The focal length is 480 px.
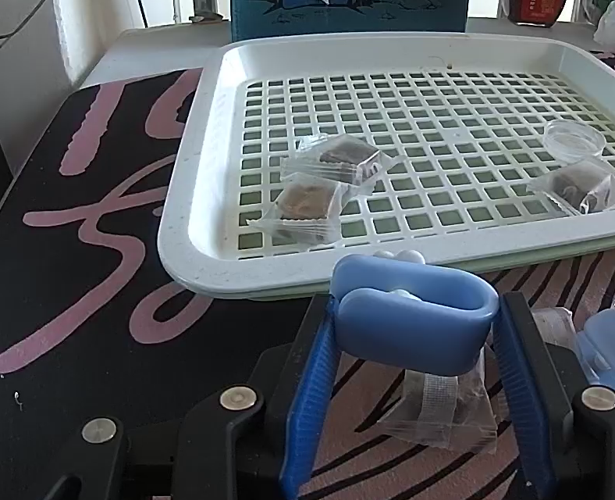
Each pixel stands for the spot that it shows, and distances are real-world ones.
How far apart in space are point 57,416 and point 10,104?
0.388 meters

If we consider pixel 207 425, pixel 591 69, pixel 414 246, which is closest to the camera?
pixel 207 425

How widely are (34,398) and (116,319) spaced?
0.054 meters

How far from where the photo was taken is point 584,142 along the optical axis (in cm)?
26.6

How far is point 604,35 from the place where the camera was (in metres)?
0.417

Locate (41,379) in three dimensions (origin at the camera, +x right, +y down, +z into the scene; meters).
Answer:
(-0.115, 0.057, 0.177)

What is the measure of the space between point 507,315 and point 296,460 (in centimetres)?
5.8

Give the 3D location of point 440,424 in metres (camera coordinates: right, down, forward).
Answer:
(0.044, 0.063, 0.157)

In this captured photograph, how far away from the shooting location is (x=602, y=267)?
206mm

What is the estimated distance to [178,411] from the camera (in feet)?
0.556

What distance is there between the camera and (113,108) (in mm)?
347

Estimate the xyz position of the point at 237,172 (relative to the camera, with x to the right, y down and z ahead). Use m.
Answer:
(-0.039, -0.041, 0.259)

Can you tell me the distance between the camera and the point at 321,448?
15.7cm

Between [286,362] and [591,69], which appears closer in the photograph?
[286,362]

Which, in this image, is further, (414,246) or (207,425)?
(414,246)

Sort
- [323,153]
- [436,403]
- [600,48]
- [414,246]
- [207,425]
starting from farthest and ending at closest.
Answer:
[600,48]
[323,153]
[414,246]
[436,403]
[207,425]

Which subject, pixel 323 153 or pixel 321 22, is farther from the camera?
pixel 321 22

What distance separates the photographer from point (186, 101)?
349 mm

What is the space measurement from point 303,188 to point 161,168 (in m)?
0.115

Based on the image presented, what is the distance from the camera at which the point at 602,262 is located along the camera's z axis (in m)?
0.208

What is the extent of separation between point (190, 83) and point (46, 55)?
0.597 feet

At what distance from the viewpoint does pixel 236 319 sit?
201mm
